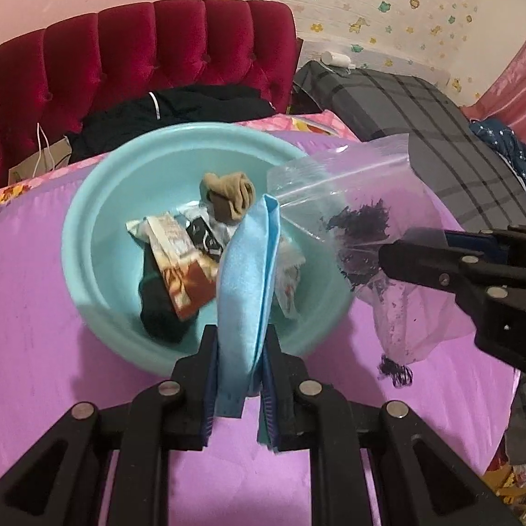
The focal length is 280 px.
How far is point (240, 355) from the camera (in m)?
0.103
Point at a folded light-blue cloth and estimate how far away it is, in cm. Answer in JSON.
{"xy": [249, 283], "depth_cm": 11.0}
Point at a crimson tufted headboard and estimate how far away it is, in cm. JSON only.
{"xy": [149, 48], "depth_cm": 69.7}
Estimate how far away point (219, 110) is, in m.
0.786
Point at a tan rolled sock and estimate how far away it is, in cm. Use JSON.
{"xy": [226, 195], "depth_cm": 28.6}
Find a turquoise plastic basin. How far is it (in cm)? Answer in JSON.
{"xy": [89, 219], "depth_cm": 24.2}
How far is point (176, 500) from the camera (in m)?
0.199
